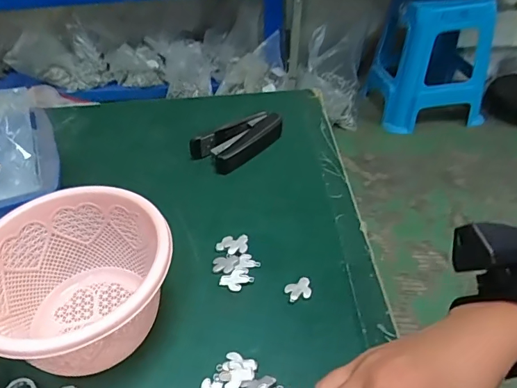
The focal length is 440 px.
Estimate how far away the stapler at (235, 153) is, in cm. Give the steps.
Edge pixels: (191, 158), (282, 122)
Real size ≈ 12.2 cm
Size in pixels = sqrt((282 - 191)^2 + (158 - 122)^2) = 98 px
Distance = focal length * real size / size in pixels = 440 * 12.2 / 98 = 54.8 cm
